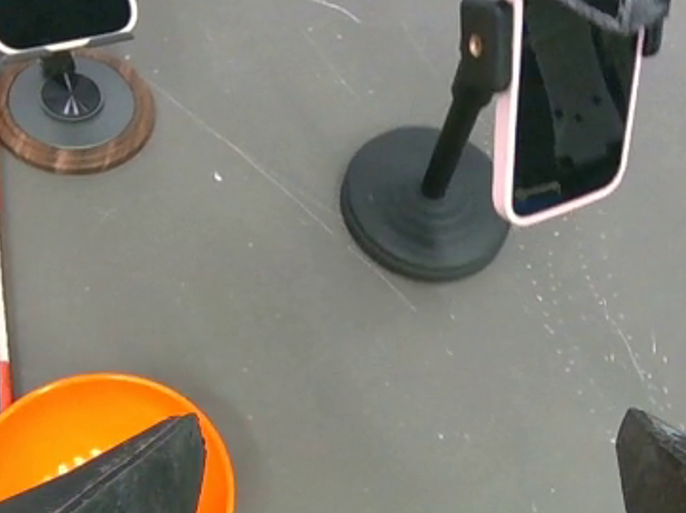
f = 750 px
Q1. Along the gripper's pointing direction, would the orange bowl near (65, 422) lie beyond a 20 centimetres advance? Answer yes or no.
A1. no

Q2. Along the approach vector, what's the offset from the TCP to the stand near (75, 113)?
A2. 30.3 centimetres

Q3. Say whether the stand near (75, 113) is left of the gripper. Answer yes or no.
A3. yes

Q4. Right or left: which way to slide the gripper toward the orange bowl?
A4. left

